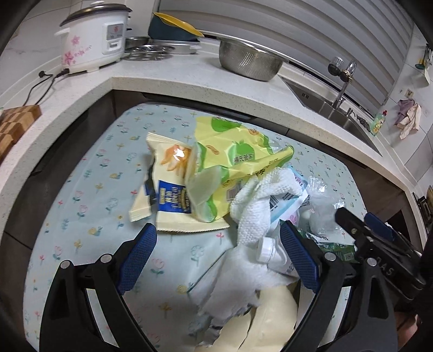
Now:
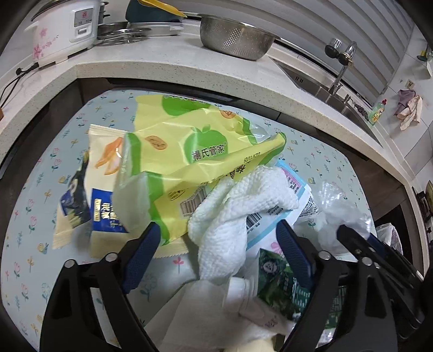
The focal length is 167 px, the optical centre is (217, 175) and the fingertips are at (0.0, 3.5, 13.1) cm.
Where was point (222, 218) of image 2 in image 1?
[257, 196]
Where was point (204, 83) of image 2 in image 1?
[229, 104]
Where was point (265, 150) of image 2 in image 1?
[281, 157]
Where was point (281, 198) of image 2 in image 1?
[291, 186]
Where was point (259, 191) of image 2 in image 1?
[278, 181]
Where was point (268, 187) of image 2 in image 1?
[283, 178]
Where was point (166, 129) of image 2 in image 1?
[216, 141]
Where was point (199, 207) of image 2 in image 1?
[238, 194]
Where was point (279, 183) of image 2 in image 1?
[289, 177]
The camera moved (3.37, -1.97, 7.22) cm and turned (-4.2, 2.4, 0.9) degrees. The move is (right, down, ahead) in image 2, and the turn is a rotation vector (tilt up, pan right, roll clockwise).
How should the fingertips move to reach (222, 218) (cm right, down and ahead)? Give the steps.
In image 1: (257, 196)
Lens distortion: small
Without the rotation = (257, 196) rotated by (4.2, -2.4, -0.9) degrees = (250, 183)
Disparity in y = 183 - 218 = -35 px
Pixels from centre = 183 - 175 = 8 px
Depth = (focal length · move down - pixels from centre · move ahead) / disparity = (167 · (-1.97) - 8 · 7.22) / (-35) = (-328.99 - 57.76) / (-35) = -386.75 / (-35) = 11.1 cm
Right of the camera = (x - centre x) · depth / focal length = (222 - 217) · 11.1 / 167 = 0.3 cm
Down from the camera = (y - centre y) · depth / focal length = (218 - 175) · 11.1 / 167 = 2.9 cm
From the fingertips = (right, down, depth) - fingertips = (0.3, 2.9, 11.1) - (0.0, 3.5, 13.1) = (0.3, -0.6, -2.0) cm
Between the fingers? maybe
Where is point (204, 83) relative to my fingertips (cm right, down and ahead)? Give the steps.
In image 1: (229, 104)
Lens distortion: too large to triangulate
Depth ≈ 28.6 cm
Right of the camera ≈ -2.3 cm
Down from the camera ≈ -17.8 cm
From the fingertips = (right, down, depth) - fingertips = (-2.3, -17.8, 28.6) - (0.0, 3.5, 13.1) = (-2.3, -21.3, 15.5) cm
Between the fingers? no
